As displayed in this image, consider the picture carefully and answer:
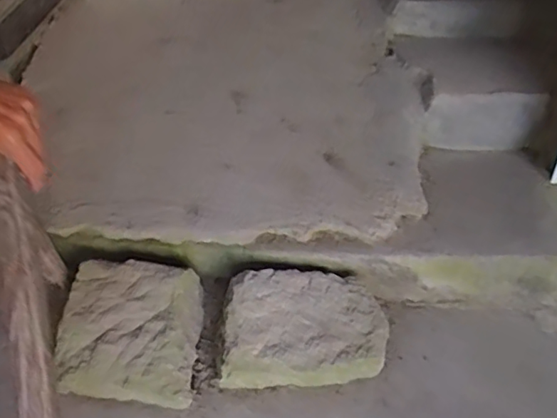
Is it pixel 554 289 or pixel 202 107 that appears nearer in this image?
pixel 554 289

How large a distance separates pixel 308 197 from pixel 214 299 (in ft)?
1.220

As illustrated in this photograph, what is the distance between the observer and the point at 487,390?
1348mm

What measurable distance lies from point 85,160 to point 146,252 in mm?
588

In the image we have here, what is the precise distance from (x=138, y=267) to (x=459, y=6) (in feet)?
4.668

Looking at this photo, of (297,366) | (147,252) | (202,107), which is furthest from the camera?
(202,107)

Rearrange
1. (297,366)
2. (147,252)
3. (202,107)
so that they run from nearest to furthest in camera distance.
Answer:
(297,366) → (147,252) → (202,107)

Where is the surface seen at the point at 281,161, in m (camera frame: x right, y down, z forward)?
(0.008, -0.132, 1.578)

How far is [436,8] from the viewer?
203.2 cm

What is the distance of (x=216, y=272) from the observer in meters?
1.496

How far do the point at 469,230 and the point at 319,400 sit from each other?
60.4 centimetres

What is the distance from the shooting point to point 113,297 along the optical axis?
1.356 meters

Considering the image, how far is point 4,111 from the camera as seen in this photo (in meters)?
0.491

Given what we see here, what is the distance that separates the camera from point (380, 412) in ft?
4.197

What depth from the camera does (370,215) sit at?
1.477 meters

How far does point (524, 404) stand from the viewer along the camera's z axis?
52.20 inches

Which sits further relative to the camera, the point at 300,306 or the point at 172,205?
the point at 172,205

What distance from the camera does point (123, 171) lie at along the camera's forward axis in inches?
71.62

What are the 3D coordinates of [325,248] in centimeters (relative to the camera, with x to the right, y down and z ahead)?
(12.4, 10.5, 149.6)

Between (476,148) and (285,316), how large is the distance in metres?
0.881

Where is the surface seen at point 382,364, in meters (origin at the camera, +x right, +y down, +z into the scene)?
(0.248, 0.368, 1.332)

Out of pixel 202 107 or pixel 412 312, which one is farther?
pixel 202 107

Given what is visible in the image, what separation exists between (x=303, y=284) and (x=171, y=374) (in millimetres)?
385
